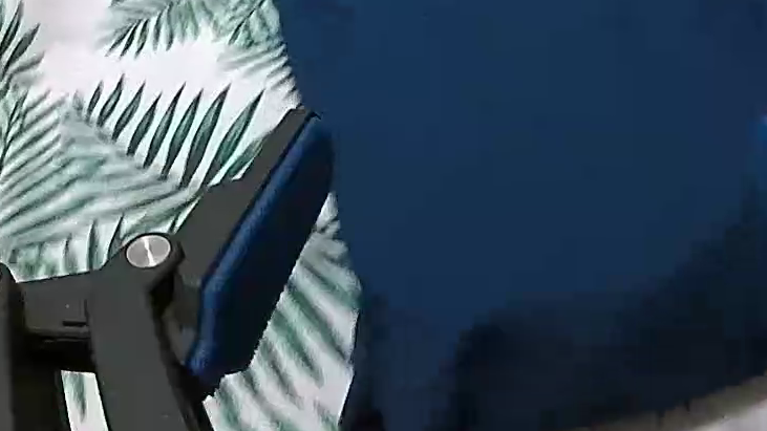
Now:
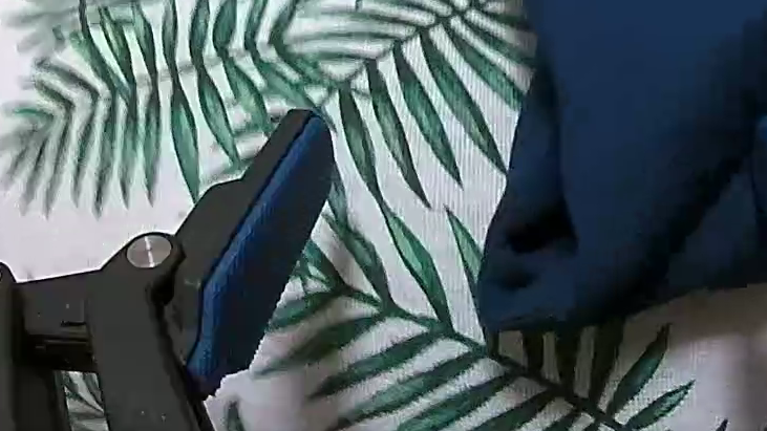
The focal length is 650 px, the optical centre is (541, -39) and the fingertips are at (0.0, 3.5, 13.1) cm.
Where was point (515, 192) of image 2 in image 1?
[355, 382]
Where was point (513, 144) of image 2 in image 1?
[353, 345]
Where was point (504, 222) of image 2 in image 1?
[355, 413]
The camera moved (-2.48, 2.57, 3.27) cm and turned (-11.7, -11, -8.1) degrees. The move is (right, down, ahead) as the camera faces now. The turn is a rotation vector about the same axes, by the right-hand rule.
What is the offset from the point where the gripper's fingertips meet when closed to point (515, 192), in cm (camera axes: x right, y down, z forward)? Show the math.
Same point in image 1: (355, 382)
Lens distortion: too large to triangulate
Depth ~ 13.2 cm
Right of the camera ~ -0.6 cm
Down from the camera ~ 4.9 cm
Offset = (right, down, depth) - fingertips = (-0.6, 4.9, 13.2) - (0.0, 3.5, 13.1) = (-0.6, 1.4, 0.1) cm
Is that point where the fingertips would close? maybe
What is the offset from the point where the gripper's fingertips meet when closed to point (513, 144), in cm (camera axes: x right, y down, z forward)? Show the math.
Same point in image 1: (353, 345)
Lens distortion: too large to triangulate
Depth ~ 14.6 cm
Right of the camera = (x - centre x) * depth / focal length = (513 - 541) * 14.6 / 650 = -0.6 cm
Down from the camera = (y - centre y) * depth / focal length = (144 - (-39)) * 14.6 / 650 = 4.1 cm
Offset = (right, down, depth) - fingertips = (-0.6, 4.1, 14.6) - (0.0, 3.5, 13.1) = (-0.6, 0.6, 1.5) cm
Is that point where the fingertips would close? maybe
